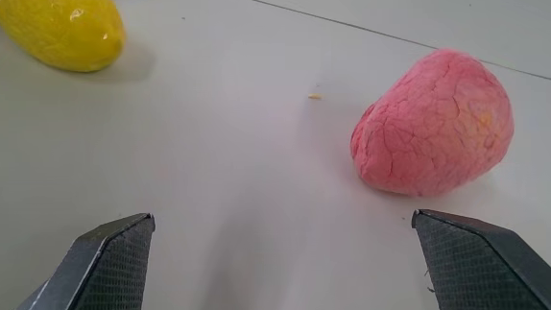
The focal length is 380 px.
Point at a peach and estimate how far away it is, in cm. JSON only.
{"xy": [435, 124], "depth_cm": 15.5}
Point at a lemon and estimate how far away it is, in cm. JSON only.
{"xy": [56, 21], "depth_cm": 18.1}
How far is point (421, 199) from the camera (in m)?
0.185
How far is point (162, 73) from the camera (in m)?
0.222
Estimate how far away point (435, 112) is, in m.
0.155
